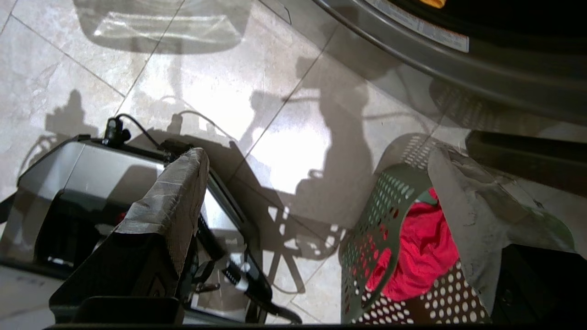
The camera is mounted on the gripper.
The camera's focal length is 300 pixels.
the point at (465, 91) range from camera: 0.400 m
estimated depth of the point at (408, 228): 0.687 m
point-to-point distance the red-pink cloth @ (422, 252)–the point at (224, 213): 0.457 m
